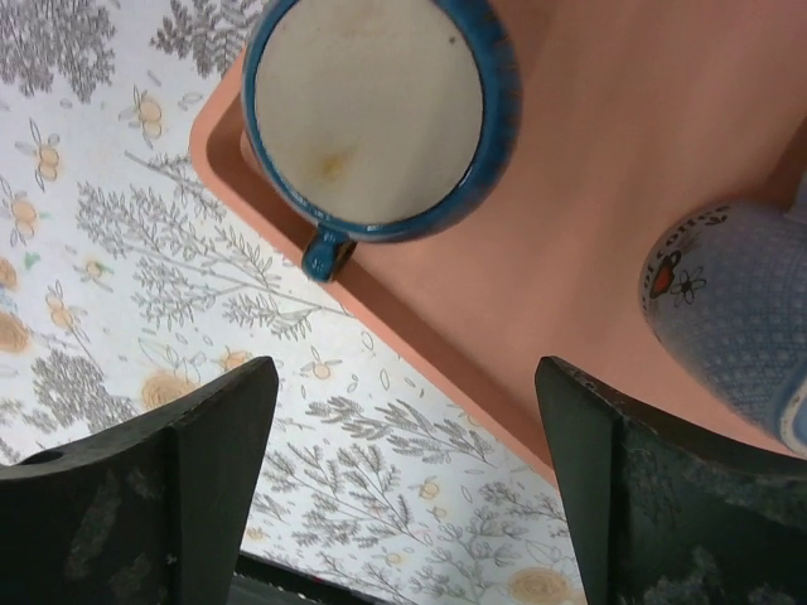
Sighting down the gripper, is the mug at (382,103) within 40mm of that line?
no

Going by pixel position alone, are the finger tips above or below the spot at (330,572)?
above

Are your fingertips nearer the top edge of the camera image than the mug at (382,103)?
no

